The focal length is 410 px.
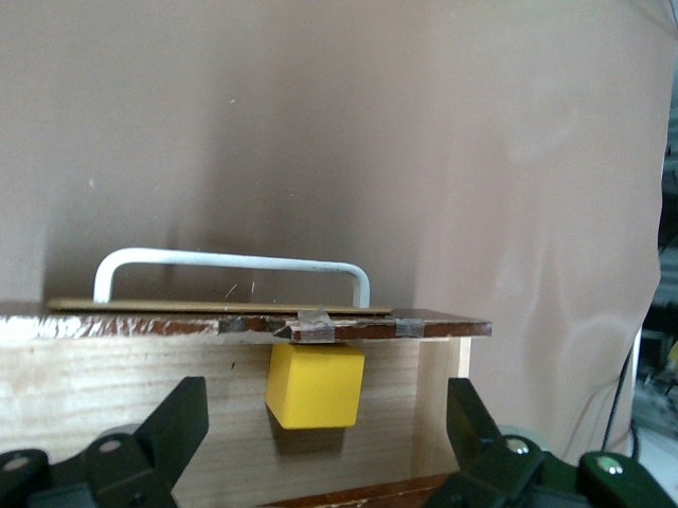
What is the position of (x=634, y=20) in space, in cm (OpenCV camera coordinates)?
(44.3, -36.2, 62.0)

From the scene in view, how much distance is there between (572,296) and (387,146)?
1.160ft

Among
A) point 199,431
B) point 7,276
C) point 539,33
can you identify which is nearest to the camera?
point 199,431

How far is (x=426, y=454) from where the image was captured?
0.322 metres

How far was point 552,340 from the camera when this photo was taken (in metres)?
0.569

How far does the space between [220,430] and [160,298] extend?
0.150 metres

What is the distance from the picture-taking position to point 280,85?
0.411m

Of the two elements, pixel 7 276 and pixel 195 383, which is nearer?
pixel 195 383

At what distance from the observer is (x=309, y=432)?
306 millimetres

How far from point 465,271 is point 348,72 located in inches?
10.64

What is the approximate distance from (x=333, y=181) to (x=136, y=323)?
0.282 metres

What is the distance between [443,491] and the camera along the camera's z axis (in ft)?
0.279

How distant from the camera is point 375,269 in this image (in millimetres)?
461

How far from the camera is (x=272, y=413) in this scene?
11.60 inches

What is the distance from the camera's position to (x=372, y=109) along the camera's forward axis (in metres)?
0.452

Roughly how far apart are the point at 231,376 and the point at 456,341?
0.535 feet

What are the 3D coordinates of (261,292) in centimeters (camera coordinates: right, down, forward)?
(-8.1, 3.4, 41.3)

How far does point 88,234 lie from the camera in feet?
1.153

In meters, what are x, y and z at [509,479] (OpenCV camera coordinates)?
(0.038, 0.051, 0.093)

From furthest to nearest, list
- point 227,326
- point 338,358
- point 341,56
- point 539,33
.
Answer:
point 539,33
point 341,56
point 338,358
point 227,326

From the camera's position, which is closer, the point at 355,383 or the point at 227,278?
the point at 355,383

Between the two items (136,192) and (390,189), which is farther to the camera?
(390,189)

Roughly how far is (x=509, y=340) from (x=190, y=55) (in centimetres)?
49.3
